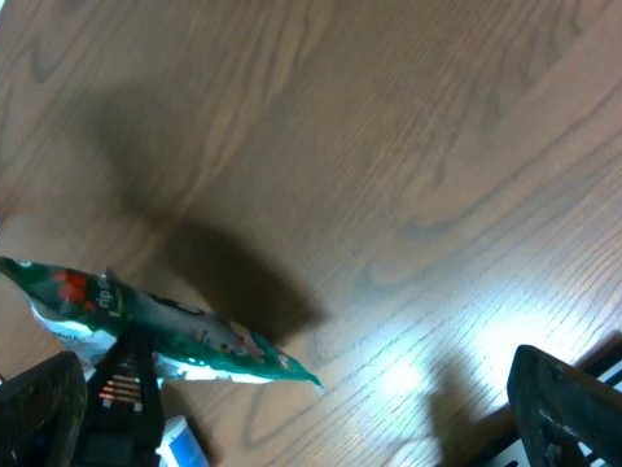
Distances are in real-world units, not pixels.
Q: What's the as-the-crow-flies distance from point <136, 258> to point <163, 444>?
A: 20.7 centimetres
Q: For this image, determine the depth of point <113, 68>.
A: 45.9 centimetres
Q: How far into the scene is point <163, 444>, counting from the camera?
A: 44.2 centimetres
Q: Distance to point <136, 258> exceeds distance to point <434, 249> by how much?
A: 8.2 centimetres
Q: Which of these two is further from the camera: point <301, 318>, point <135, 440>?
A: Point <301, 318>
